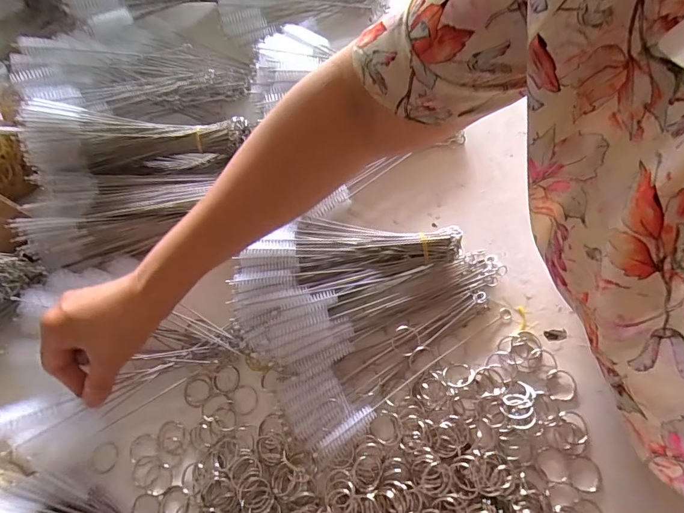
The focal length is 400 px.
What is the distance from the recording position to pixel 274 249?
361mm

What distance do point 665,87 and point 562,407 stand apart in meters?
0.244

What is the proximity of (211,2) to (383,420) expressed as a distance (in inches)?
21.75

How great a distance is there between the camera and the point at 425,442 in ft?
1.033

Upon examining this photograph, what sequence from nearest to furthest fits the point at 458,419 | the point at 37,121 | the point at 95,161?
the point at 458,419 < the point at 37,121 < the point at 95,161

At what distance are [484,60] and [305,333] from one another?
0.766 ft

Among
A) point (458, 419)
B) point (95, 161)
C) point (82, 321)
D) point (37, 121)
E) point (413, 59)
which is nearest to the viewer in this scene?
point (413, 59)

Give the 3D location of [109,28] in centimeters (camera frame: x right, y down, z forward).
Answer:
(-27.2, -26.6, 46.9)

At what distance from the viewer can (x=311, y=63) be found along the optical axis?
1.420 feet

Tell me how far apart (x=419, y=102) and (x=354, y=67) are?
50mm

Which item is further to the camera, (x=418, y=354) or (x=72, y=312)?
(x=418, y=354)

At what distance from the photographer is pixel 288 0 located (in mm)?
528

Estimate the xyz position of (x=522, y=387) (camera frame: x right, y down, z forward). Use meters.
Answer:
(0.150, 0.108, 0.333)

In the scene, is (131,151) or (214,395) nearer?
(214,395)

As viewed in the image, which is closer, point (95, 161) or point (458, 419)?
point (458, 419)

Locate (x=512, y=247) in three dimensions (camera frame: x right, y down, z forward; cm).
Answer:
(16.3, -0.9, 38.4)

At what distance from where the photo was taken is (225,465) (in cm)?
33.6

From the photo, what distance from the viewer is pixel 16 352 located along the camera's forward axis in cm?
35.1

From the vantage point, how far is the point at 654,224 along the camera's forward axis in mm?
199

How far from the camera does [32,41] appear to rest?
1.421 ft

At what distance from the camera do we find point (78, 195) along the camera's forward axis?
1.275 ft

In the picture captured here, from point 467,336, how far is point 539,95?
0.208m

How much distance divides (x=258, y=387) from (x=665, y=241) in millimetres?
315
